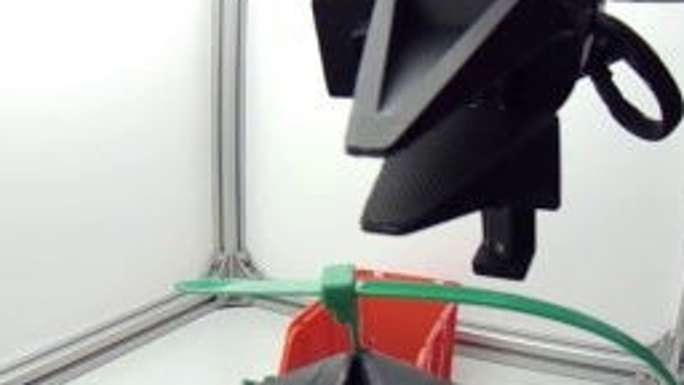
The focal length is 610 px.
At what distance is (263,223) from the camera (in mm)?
977

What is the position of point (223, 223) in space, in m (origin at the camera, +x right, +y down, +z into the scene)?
(-0.194, 0.050, 0.976)

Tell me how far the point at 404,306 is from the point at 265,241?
32.5cm

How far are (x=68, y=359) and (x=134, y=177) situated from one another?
0.892 ft

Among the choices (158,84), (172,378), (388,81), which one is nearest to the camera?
(388,81)

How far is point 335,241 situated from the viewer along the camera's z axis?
36.12 inches

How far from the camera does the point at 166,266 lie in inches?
35.54

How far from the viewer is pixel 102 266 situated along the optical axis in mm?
790

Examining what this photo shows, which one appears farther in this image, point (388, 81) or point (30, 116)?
point (30, 116)

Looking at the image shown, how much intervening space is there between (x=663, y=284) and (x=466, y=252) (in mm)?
274

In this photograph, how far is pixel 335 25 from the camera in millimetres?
224

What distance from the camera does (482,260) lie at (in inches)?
8.86

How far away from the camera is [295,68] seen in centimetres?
89.9

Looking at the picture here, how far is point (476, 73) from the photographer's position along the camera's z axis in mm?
135

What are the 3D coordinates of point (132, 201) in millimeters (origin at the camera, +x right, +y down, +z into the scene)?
(-298, 13, 826)

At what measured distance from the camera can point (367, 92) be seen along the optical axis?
0.427 feet

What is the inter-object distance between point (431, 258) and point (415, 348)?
16.1 cm

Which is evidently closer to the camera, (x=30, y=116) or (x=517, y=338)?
(x=30, y=116)

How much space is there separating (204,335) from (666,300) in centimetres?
64.1

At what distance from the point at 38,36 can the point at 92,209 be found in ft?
0.794

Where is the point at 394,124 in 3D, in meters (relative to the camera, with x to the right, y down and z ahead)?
(0.011, -0.014, 0.123)

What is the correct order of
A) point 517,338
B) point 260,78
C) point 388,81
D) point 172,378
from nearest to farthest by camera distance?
point 388,81, point 172,378, point 517,338, point 260,78

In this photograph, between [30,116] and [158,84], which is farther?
[158,84]
